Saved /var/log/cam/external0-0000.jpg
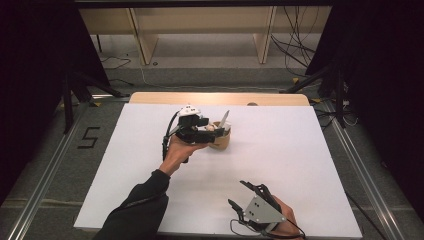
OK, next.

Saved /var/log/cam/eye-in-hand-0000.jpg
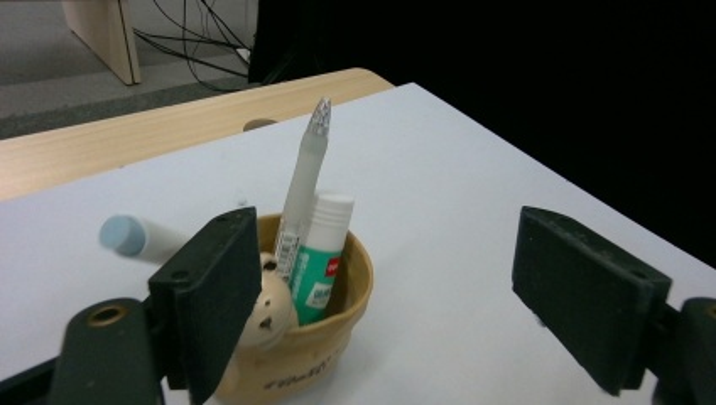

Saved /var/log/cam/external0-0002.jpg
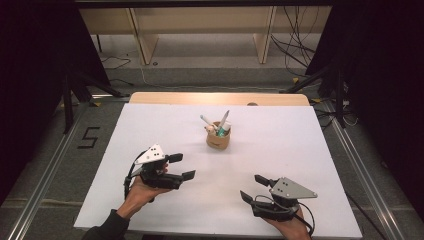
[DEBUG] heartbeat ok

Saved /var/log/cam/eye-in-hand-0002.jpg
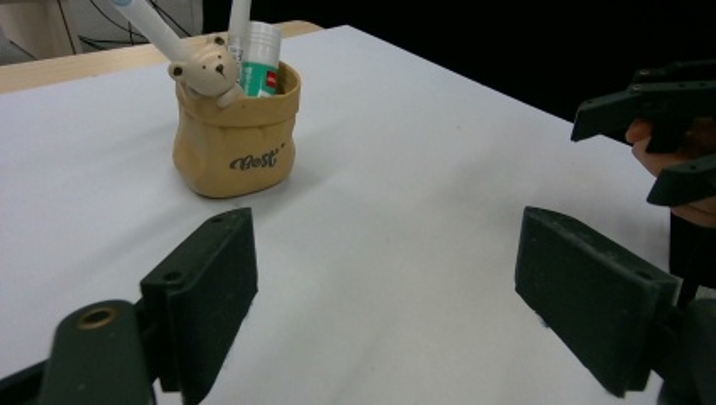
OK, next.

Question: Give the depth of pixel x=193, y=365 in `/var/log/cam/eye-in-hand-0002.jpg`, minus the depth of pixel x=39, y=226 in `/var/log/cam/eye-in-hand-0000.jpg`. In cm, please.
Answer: -17.2 cm

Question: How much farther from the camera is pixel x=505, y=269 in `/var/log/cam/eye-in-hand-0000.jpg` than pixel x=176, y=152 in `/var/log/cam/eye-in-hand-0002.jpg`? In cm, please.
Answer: 6.7 cm

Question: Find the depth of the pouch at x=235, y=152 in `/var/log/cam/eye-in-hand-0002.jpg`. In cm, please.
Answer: 23.1 cm

